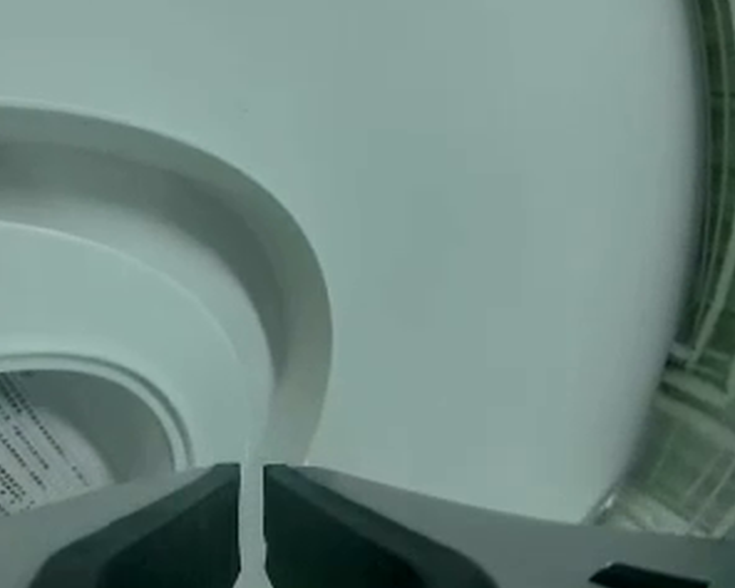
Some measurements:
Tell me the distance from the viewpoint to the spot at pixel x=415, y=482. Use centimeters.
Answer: 49.5 centimeters
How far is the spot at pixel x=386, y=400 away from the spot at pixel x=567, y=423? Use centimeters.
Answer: 67.3 centimeters
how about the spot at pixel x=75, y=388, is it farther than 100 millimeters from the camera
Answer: yes
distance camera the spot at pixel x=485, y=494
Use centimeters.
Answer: 67.4 centimeters
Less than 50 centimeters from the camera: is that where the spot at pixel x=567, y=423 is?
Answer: no
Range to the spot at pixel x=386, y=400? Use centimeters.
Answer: 39.4 centimeters
